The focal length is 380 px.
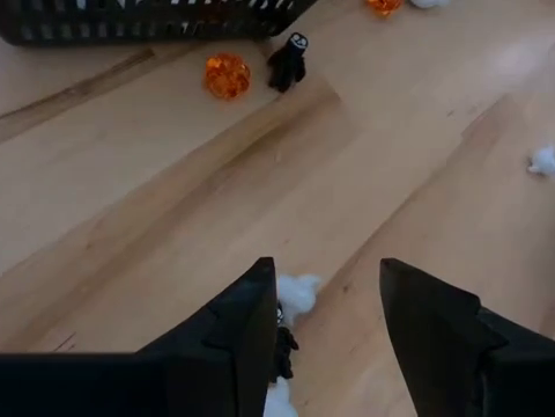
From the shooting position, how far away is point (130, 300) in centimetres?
15.9

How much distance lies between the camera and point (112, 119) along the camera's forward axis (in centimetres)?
17.4

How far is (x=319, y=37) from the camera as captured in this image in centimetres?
22.8

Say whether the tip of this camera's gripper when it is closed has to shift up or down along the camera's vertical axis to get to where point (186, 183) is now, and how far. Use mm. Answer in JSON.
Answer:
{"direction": "up", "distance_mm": 32}

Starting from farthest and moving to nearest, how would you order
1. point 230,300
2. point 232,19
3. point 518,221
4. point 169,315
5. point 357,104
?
point 518,221, point 357,104, point 232,19, point 169,315, point 230,300

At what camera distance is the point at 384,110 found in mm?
233

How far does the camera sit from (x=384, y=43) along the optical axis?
0.25 meters

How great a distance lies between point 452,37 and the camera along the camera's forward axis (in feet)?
0.90

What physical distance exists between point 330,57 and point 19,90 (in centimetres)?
16.1

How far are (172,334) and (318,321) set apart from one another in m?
0.13

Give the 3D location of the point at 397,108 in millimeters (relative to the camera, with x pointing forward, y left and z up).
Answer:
(237, -77, 64)

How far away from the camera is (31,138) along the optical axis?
16.1 centimetres

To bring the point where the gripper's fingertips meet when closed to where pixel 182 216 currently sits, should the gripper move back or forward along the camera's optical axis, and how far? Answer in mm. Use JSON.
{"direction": "forward", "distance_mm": 66}

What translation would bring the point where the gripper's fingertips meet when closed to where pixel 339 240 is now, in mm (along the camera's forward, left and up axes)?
(91, -16, 3)

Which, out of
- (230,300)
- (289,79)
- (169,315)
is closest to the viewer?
(230,300)

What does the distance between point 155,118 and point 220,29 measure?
57 millimetres

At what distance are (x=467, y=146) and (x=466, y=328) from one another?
222mm

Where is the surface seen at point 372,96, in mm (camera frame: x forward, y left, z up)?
(232, -60, 70)

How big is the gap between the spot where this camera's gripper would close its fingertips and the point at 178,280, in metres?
0.09

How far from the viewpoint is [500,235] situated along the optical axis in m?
0.24

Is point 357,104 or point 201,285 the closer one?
point 201,285

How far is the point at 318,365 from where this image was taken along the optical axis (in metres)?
0.18

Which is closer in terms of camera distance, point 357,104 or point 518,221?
point 357,104

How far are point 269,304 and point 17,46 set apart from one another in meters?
0.17

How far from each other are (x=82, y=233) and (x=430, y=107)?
0.719 ft

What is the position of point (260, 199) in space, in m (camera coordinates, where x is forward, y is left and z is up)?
(0.189, 0.008, 0.004)
